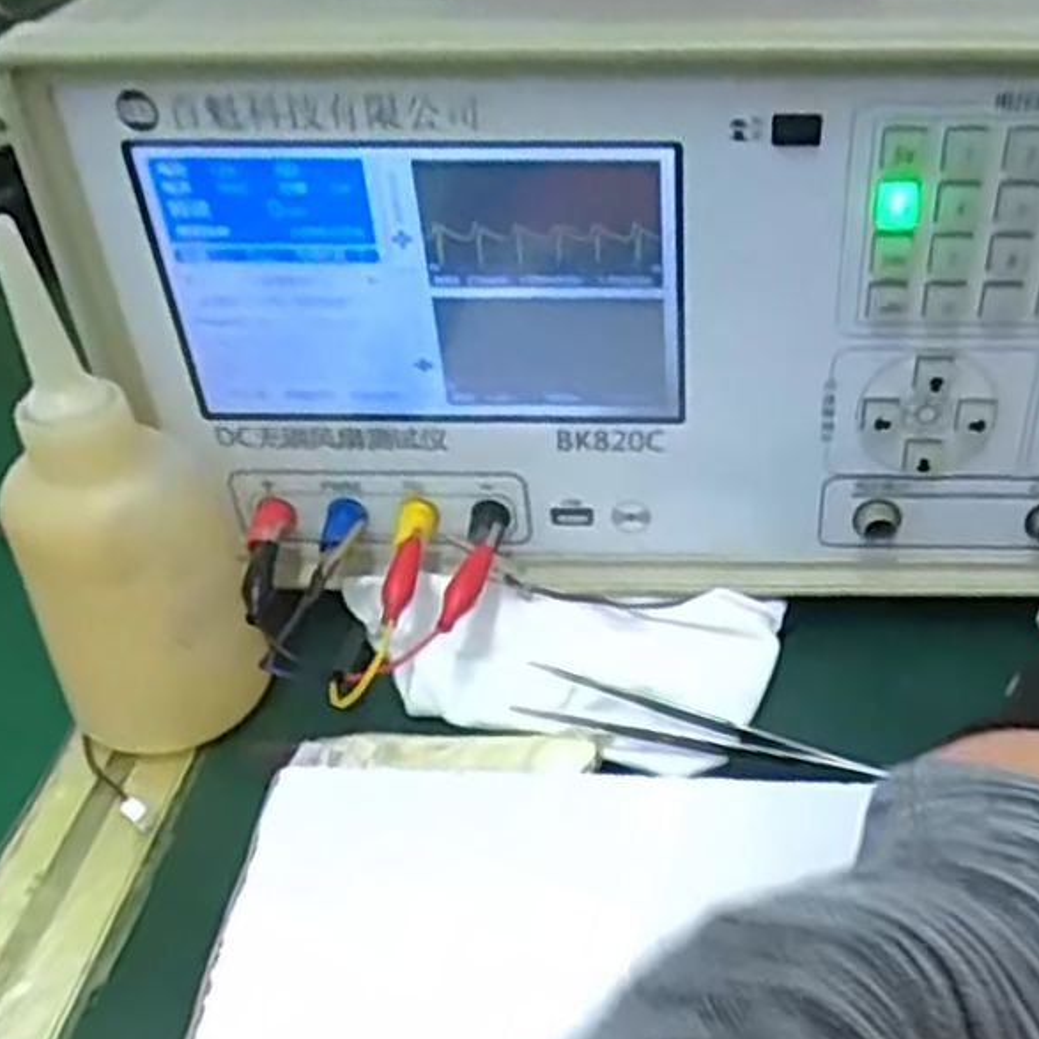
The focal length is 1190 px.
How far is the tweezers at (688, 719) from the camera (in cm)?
38.0
